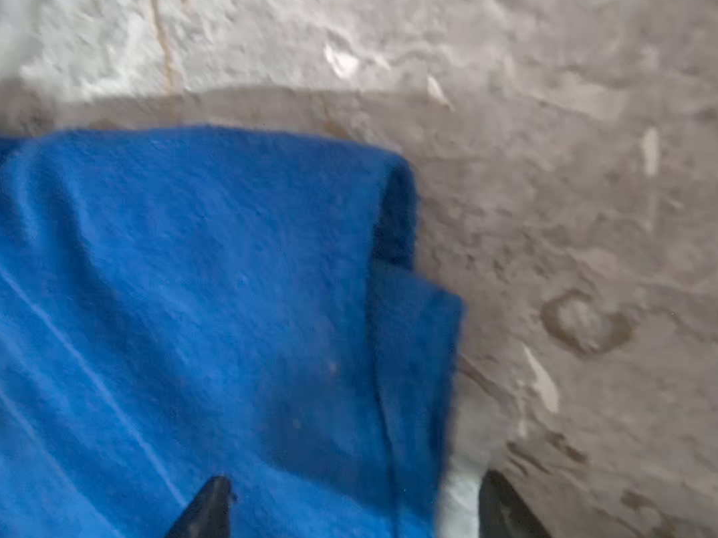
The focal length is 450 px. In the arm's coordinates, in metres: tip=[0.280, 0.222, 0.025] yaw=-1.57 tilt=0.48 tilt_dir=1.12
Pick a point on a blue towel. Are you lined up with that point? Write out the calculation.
Blue towel: at (113, 317)
Where the gripper would land: (359, 481)
Offset right in the picture ≈ -0.066 m
Offset up in the picture ≈ 0.027 m
Picture right, in the arm's axes = (cos(yaw), sin(yaw)) = (cos(-1.57), sin(-1.57)) = (0.001, -1.000)
Picture up, in the arm's axes = (-sin(yaw), cos(yaw)) = (1.000, 0.001)
Move = offset right · picture right + offset up · picture up = -0.066 · (0.001, -1.000) + 0.027 · (1.000, 0.001) = (0.027, 0.066) m
Target = tip + move = (0.280, 0.222) + (0.027, 0.066) = (0.307, 0.288) m
Length of the move = √(0.027² + 0.066²) = 0.071 m
Lined up (within 0.02 m)? 0.071 ≥ 0.02, so no
